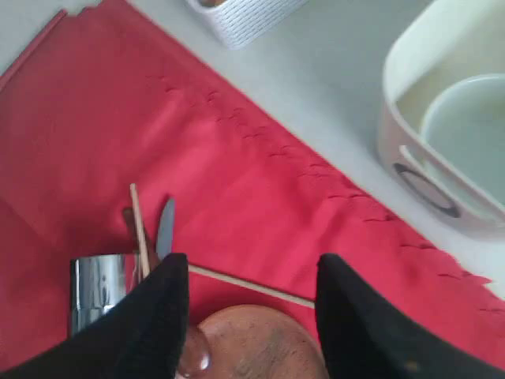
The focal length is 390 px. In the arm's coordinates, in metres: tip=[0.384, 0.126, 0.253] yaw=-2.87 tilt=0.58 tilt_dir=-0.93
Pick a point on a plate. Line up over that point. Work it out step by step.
Plate: at (260, 347)
Spot straight below the gripper: (306, 255)
Error right in the picture: about -0.041 m
Error up in the picture: about -0.082 m
Picture right, in the arm's axes = (cos(yaw), sin(yaw)) = (cos(-2.87), sin(-2.87)) = (-0.963, -0.268)
Picture up, in the arm's axes = (-sin(yaw), cos(yaw)) = (0.268, -0.963)
Move = error right * picture right + error up * picture up = -0.041 * (-0.963, -0.268) + (-0.082) * (0.268, -0.963) = (0.018, 0.090) m
Goal = tip + move = (0.384, 0.126) + (0.018, 0.090) = (0.402, 0.216) m
Distance to move = sqrt(0.018^2 + 0.090^2) = 0.092 m
Lined up already (within 0.02 m)? 0.092 >= 0.02, so no
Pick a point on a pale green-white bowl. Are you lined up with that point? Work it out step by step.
Pale green-white bowl: at (469, 142)
Spot straight below the gripper: (306, 255)
Error right in the picture: about 0.153 m
Error up in the picture: about 0.110 m
Picture right, in the arm's axes = (cos(yaw), sin(yaw)) = (cos(-2.87), sin(-2.87)) = (-0.963, -0.268)
Picture up, in the arm's axes = (-sin(yaw), cos(yaw)) = (0.268, -0.963)
Move = error right * picture right + error up * picture up = 0.153 * (-0.963, -0.268) + 0.110 * (0.268, -0.963) = (-0.118, -0.147) m
Goal = tip + move = (0.384, 0.126) + (-0.118, -0.147) = (0.266, -0.021) m
Distance to move = sqrt((-0.118)^2 + (-0.147)^2) = 0.189 m
Lined up (within 0.02 m)? 0.189 >= 0.02, so no
